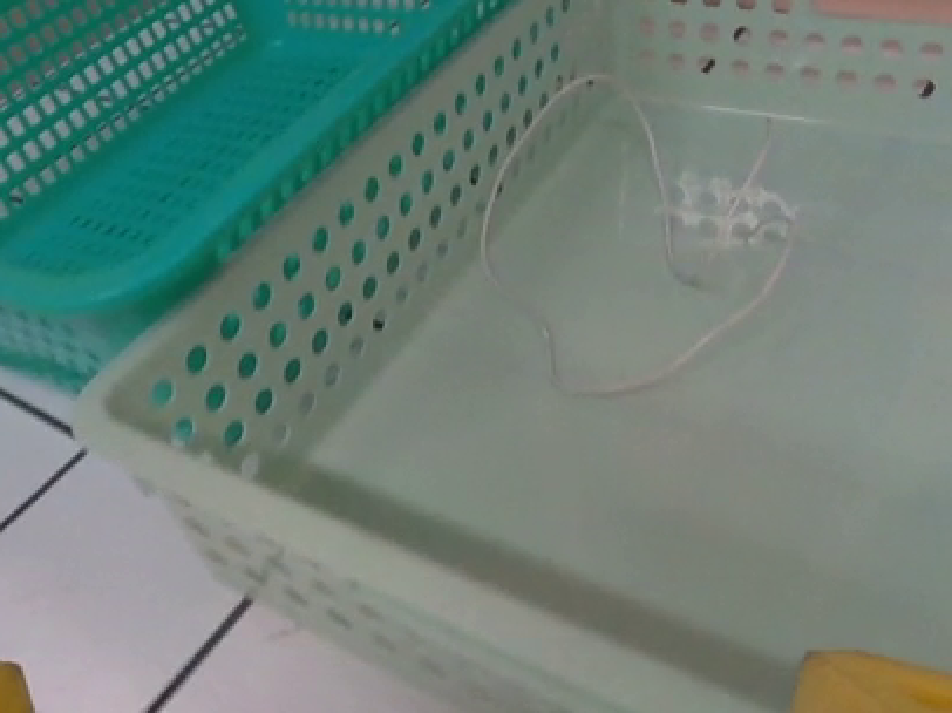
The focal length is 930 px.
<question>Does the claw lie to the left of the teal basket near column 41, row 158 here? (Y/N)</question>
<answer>N.</answer>
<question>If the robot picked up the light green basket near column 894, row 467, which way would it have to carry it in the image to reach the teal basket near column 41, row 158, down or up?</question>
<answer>Up.</answer>
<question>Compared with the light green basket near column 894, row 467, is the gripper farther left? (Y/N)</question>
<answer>Y.</answer>
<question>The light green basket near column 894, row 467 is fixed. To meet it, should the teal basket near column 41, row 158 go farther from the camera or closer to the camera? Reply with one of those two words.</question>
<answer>Closer.</answer>
